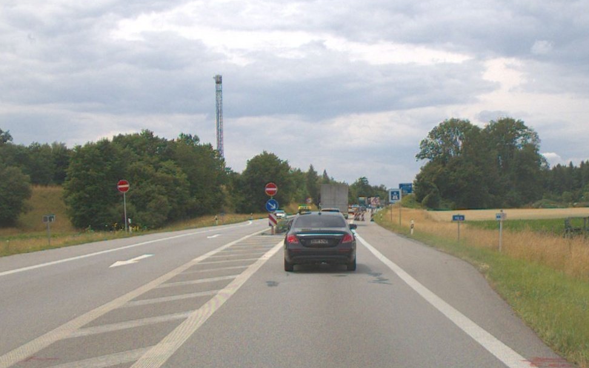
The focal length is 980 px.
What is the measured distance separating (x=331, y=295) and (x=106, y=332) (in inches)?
241

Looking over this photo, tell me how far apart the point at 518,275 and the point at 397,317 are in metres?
7.65

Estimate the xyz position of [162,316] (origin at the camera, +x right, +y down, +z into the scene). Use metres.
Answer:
(-1.88, 1.80, 14.01)

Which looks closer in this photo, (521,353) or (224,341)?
(521,353)

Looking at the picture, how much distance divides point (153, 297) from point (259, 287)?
2824 mm

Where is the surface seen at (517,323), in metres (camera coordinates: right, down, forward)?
(3.04, 1.81, 13.20)

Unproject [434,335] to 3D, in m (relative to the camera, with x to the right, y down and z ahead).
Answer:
(1.71, 1.77, 11.86)

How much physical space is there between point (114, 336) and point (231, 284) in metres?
8.16

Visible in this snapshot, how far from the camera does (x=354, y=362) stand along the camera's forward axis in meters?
9.79

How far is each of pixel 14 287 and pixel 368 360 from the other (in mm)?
11227

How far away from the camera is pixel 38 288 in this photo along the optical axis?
1913 centimetres

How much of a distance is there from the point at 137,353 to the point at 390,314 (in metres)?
4.94

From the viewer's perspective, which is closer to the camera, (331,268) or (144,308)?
(144,308)

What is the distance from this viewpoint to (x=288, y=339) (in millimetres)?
11462

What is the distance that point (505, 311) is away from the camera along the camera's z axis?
48.3ft

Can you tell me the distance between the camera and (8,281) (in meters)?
20.9

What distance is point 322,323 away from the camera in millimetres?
13132

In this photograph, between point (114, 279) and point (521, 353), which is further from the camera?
point (114, 279)

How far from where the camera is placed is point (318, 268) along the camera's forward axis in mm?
25143

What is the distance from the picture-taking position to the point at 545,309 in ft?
46.3

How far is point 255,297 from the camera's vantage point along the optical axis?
1695 cm

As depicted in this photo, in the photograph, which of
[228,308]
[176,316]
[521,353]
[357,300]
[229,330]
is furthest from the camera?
[357,300]

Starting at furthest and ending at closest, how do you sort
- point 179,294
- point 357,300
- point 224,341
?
point 179,294, point 357,300, point 224,341
